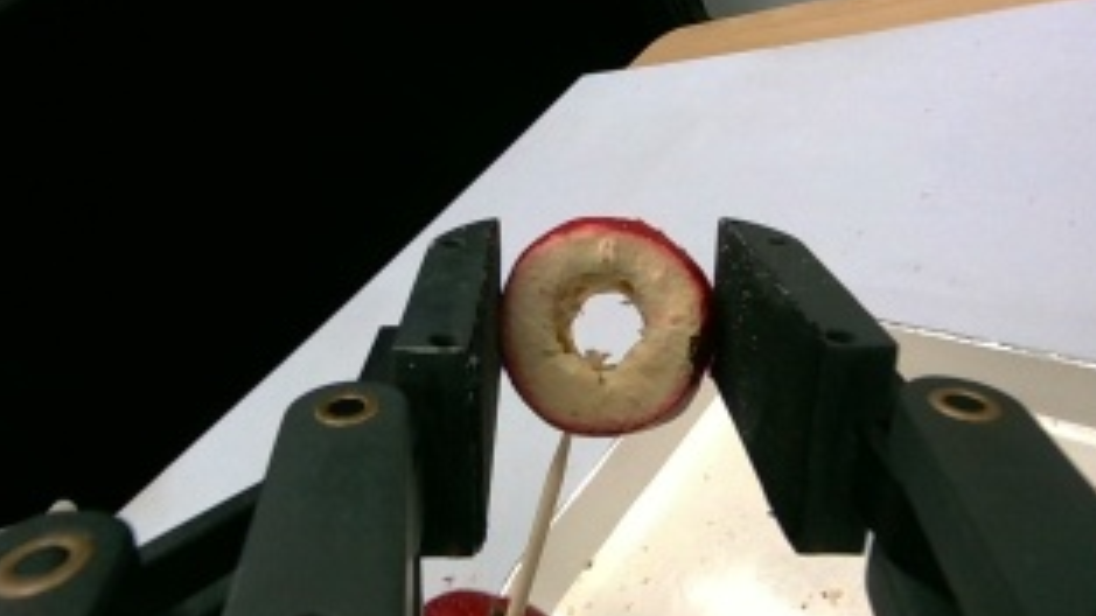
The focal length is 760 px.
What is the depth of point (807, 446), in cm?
7.2
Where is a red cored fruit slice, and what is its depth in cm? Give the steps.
Location: (600, 257)
Edges: (605, 218), (605, 435)
Size in the image = 435 - 218 = 217 px
Actual size ≈ 2.3 cm
Distance from the camera = focal length × actual size / size in the image = 760 × 2.3 / 217 = 8.1 cm
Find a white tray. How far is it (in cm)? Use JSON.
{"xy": [674, 575], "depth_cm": 22.5}
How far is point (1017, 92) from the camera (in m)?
0.312
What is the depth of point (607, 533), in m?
0.250
